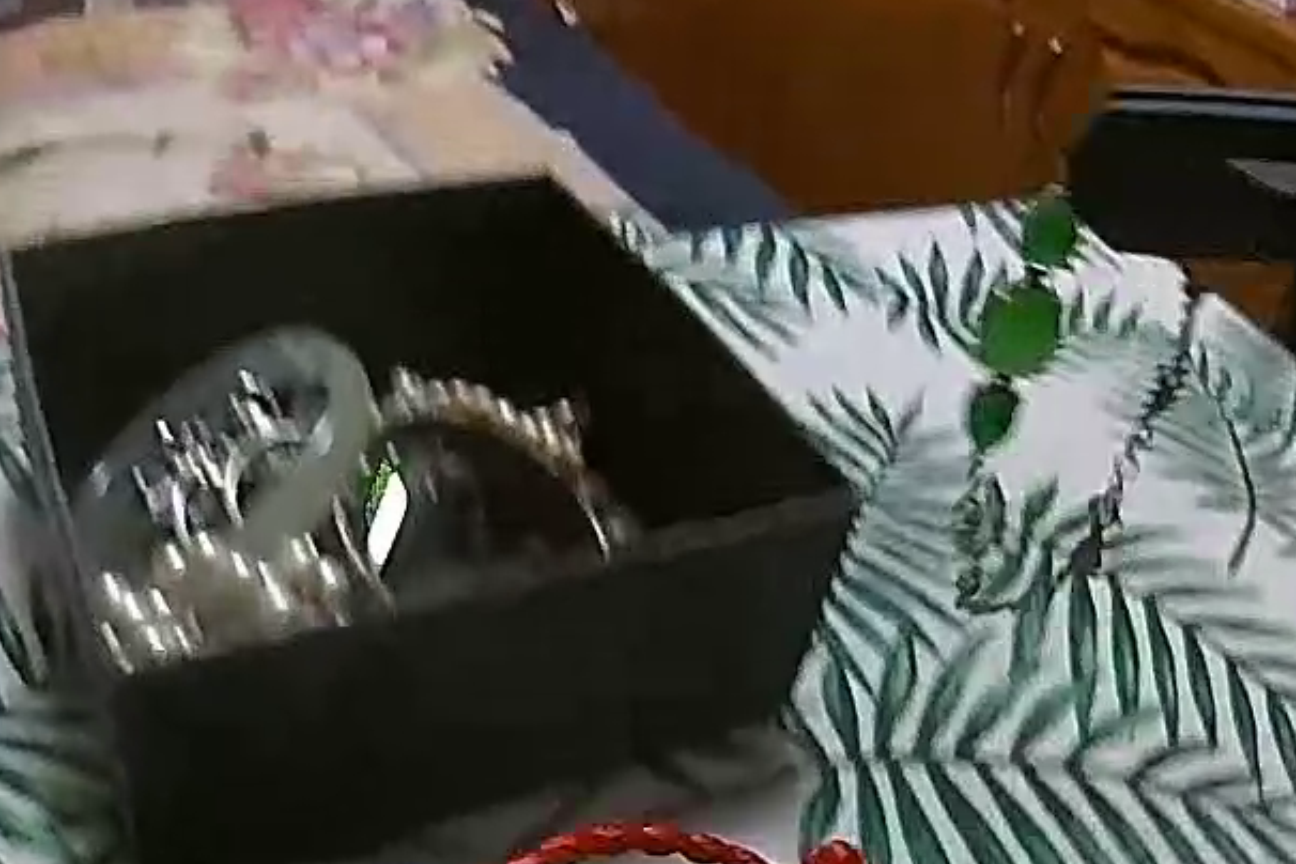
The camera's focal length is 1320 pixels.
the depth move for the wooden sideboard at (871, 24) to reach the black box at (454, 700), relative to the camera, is closer
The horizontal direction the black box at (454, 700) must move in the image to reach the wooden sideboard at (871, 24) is right.
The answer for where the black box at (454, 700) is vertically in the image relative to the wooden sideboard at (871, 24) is down.
